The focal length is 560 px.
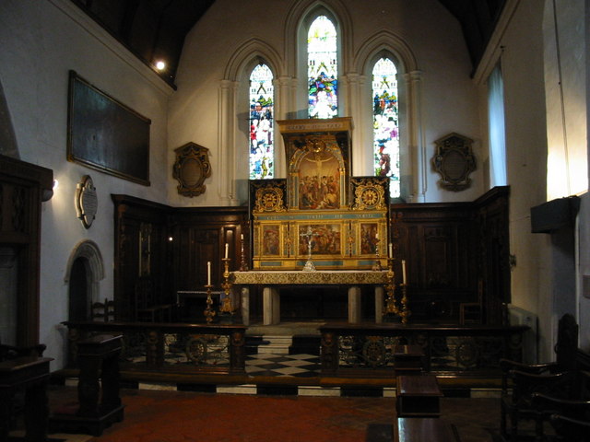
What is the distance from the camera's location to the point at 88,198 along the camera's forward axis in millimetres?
10109

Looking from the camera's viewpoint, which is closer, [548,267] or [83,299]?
[548,267]

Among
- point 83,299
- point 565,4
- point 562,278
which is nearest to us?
point 565,4

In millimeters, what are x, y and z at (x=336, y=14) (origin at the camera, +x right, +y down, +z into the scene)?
(1068, -5271, 14383)

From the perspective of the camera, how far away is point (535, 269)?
827cm

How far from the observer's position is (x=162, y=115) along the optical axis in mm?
14297

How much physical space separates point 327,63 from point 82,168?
727 centimetres

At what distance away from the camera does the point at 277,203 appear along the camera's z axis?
1326 centimetres

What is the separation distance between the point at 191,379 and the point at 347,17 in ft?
33.4

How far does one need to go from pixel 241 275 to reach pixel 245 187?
4.00 m

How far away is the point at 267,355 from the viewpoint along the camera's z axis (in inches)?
386

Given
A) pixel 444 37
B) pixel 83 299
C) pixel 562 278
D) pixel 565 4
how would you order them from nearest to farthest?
pixel 565 4, pixel 562 278, pixel 83 299, pixel 444 37

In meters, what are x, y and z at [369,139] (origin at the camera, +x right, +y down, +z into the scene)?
(1.85, -2.04, 14.10)

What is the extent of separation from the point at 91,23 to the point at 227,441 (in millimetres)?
8149

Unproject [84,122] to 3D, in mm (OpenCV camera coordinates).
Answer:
(-3789, -1782, 10156)

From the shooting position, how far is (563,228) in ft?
23.0

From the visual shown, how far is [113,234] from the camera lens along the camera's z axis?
36.6ft

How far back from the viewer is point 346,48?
14.2 meters

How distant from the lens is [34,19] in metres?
8.73

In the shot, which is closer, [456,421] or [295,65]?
[456,421]

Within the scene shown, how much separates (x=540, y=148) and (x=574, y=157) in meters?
2.11

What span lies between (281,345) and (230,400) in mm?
3014

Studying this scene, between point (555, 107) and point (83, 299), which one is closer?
point (555, 107)
